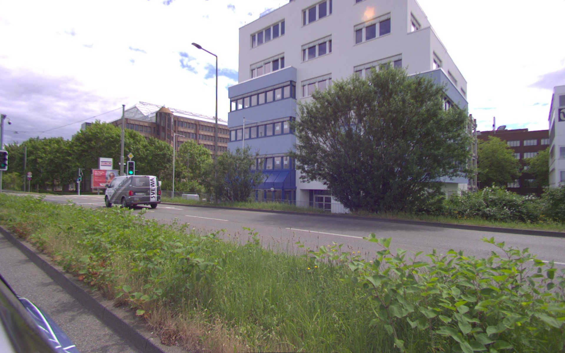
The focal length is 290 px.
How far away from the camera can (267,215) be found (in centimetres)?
1376

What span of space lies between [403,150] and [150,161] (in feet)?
172

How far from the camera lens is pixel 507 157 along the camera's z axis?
75525mm

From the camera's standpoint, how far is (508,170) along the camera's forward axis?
76.4 meters

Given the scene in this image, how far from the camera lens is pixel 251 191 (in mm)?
18498

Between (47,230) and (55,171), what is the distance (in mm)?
64469

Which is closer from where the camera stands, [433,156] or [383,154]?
[433,156]

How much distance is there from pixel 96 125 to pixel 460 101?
67.0m

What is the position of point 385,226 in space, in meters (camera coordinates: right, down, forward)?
(3.69, 1.71, 10.15)

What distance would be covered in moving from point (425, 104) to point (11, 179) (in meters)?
102

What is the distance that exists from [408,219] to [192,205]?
13621mm

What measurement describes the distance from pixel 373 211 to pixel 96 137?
59704 millimetres

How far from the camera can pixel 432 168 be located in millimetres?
11599

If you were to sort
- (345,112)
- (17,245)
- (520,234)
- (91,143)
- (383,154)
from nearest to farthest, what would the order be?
(17,245)
(520,234)
(383,154)
(345,112)
(91,143)

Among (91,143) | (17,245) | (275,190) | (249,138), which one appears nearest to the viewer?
(17,245)

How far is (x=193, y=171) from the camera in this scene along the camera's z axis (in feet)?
202

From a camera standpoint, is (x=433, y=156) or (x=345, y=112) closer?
(x=433, y=156)

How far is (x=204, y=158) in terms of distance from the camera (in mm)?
63362

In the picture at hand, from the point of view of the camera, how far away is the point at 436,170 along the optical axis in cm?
1152

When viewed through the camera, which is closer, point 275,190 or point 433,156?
point 433,156

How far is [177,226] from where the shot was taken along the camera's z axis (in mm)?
10461

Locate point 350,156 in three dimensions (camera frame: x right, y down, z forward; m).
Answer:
(2.91, -0.76, 11.74)

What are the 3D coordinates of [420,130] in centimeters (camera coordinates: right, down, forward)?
(524, -162, 1084)
